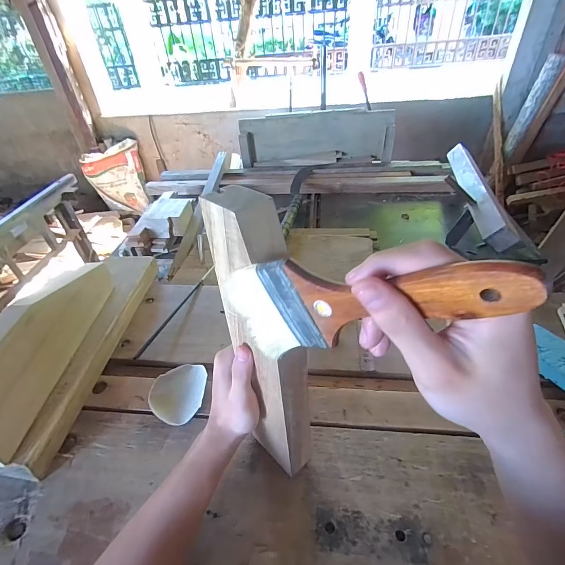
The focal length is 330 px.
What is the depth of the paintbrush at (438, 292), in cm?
19.6
